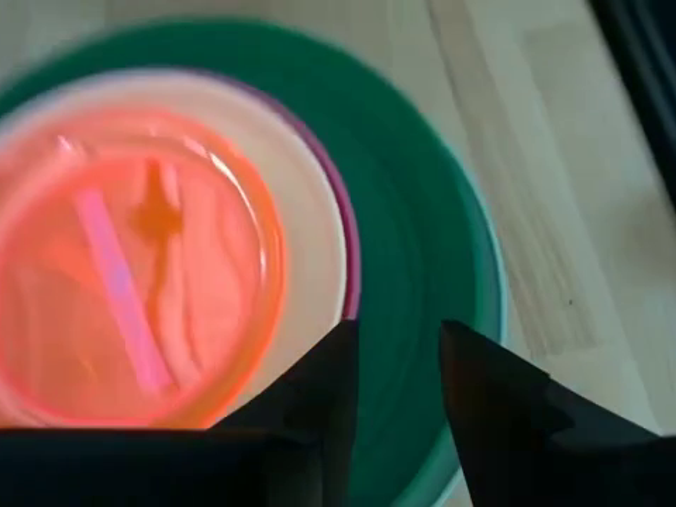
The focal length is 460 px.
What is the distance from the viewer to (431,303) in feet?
0.635

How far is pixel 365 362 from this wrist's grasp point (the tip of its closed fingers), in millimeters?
82

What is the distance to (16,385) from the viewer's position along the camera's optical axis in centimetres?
18.4

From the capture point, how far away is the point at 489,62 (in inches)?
9.85

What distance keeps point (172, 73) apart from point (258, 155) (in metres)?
0.057

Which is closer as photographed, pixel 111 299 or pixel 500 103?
pixel 111 299

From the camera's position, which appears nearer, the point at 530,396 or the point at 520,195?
the point at 530,396

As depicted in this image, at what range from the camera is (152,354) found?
19.1 centimetres

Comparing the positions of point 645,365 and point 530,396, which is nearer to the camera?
point 530,396

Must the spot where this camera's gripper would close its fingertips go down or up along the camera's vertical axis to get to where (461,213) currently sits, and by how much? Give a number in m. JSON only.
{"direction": "up", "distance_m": 0.037}

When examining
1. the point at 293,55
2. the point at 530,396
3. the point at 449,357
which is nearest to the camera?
the point at 530,396

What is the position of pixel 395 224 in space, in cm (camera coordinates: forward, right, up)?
(21.1, 2.7, 1.3)

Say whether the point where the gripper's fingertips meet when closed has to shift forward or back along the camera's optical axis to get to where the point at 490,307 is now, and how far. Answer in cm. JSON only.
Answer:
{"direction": "forward", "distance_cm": 7.9}

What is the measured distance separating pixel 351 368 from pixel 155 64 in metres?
0.208

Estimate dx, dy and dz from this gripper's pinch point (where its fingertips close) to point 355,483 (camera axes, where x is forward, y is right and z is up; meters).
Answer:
(0.064, -0.007, -0.068)

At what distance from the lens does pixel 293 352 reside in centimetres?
18.1

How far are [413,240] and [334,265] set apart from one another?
4.1 centimetres

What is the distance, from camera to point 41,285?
0.199 m

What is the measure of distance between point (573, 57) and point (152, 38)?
0.222m

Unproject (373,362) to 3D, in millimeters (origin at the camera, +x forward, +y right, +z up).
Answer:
(187, 15, -45)

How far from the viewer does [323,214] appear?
0.196 meters

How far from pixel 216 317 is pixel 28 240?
3.60 inches

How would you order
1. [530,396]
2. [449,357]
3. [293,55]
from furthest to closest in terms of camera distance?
[293,55] > [449,357] > [530,396]

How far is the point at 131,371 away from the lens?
18.8cm

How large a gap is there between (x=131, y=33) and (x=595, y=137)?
0.240 meters

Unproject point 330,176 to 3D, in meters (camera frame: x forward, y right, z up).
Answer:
(0.199, -0.003, 0.033)

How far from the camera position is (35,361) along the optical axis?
0.189m
